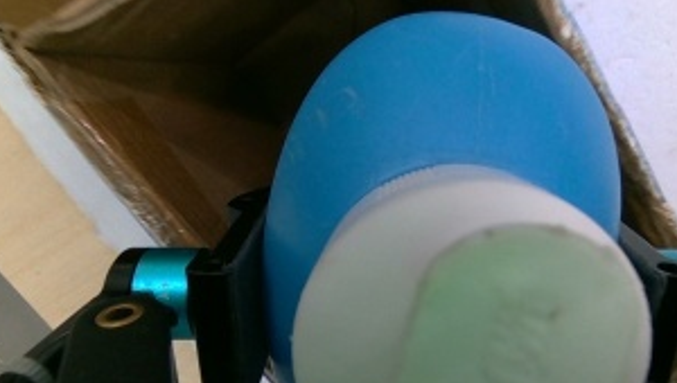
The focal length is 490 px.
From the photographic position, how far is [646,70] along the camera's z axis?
0.248 metres

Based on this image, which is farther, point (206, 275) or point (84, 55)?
point (84, 55)

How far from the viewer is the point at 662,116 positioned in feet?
0.823

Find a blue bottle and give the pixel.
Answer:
[450, 154]

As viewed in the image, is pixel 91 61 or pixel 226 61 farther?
pixel 226 61

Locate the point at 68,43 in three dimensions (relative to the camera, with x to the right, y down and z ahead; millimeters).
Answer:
(-57, -31, 108)

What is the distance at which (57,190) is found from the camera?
29.9cm

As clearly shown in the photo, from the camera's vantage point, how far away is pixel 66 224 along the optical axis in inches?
11.90

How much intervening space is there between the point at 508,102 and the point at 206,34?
12.9 cm

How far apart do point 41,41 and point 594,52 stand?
0.809 ft

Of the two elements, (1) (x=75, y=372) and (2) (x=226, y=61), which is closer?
(1) (x=75, y=372)

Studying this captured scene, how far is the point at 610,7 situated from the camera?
24.4 cm

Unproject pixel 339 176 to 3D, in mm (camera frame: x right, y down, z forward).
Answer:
(0, -2, 78)

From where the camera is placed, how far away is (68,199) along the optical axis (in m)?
0.299

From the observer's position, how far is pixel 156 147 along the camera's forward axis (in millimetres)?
127

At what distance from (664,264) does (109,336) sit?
8.7cm

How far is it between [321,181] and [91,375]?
0.137 feet

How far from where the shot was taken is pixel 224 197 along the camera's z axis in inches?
5.60
